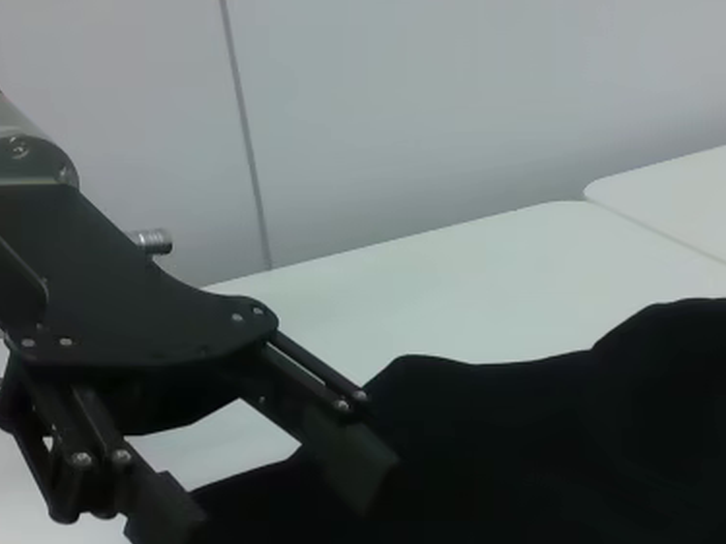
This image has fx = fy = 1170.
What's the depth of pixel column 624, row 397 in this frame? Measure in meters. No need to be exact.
Around 0.53 m

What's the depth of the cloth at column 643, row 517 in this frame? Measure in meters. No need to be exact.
Around 0.44 m

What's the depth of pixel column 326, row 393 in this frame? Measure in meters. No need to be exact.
Around 0.36 m

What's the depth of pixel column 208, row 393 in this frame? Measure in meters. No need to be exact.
Around 0.37 m

